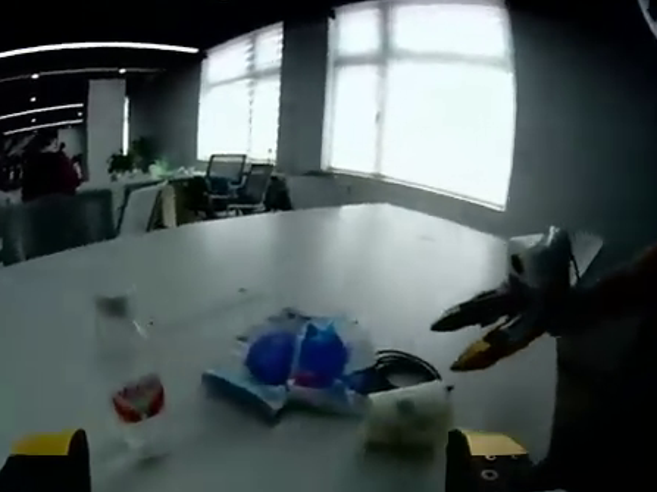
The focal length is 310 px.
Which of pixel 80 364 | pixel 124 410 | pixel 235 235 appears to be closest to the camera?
pixel 124 410

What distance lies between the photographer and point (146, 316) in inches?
17.45

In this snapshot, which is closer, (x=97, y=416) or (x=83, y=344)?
(x=97, y=416)

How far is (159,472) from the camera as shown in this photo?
204 mm

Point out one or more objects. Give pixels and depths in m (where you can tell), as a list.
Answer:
- clear water bottle [128,388]
- black coiled cable [393,367]
- paper cup [407,416]: 0.283 m
- blue tissue pack [290,360]: 0.367 m

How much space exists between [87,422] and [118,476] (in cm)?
9.0

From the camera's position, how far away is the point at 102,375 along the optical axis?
0.30m

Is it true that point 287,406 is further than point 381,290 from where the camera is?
No

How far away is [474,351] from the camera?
0.974ft

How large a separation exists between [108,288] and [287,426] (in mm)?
473

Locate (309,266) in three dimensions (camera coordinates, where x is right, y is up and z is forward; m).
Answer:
(-0.043, -0.046, 0.690)

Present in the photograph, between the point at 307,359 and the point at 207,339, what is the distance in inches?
6.11

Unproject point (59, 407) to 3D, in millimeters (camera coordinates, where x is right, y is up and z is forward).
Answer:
(-323, -189, 232)

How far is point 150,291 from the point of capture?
20.41 inches

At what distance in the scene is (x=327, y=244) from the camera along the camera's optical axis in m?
0.85

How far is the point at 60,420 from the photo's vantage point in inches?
8.48

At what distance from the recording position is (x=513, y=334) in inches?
11.35

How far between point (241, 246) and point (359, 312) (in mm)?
392
